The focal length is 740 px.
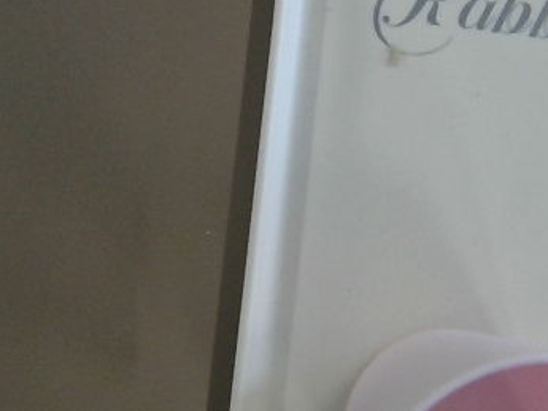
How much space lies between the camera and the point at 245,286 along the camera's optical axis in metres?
0.208

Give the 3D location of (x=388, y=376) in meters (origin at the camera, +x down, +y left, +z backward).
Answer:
(0.048, -0.032, -0.209)

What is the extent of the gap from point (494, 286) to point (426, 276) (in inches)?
0.81

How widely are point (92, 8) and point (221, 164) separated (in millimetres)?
58

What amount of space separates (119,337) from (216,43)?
0.088 metres

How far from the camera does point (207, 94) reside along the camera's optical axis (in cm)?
21.4

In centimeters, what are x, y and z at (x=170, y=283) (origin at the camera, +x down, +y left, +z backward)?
(2.2, 2.9, -21.5)

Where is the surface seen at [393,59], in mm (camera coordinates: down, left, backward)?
(-43, -35, -214)

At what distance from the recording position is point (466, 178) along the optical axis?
21.5 centimetres

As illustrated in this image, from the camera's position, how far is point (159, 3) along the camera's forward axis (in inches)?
8.41

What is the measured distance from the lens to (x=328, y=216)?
214 millimetres

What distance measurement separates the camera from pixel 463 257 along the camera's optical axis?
0.215 m

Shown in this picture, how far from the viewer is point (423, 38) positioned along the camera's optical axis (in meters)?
0.214

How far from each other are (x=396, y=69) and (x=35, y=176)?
108mm

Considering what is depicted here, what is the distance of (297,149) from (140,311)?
64mm

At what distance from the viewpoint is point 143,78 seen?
21.4 cm

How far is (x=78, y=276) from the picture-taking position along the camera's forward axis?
0.214 meters
